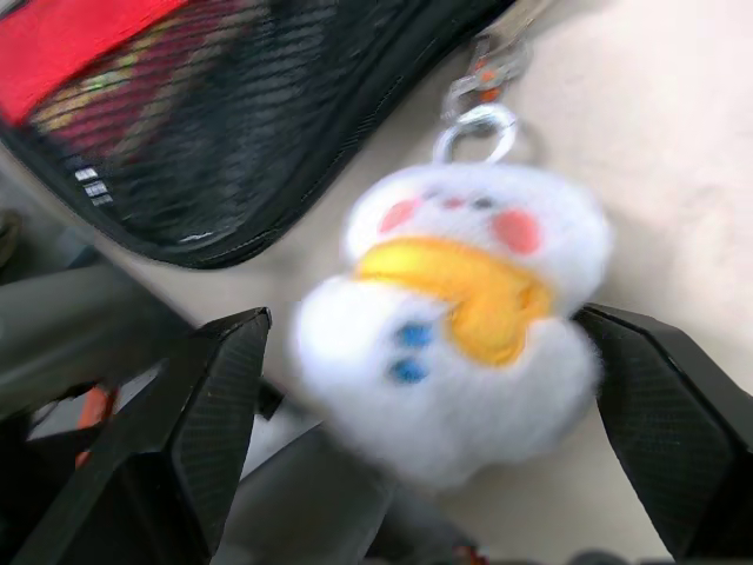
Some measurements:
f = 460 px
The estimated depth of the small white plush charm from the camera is 3.1 inches.
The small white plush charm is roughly 2.2 inches across.
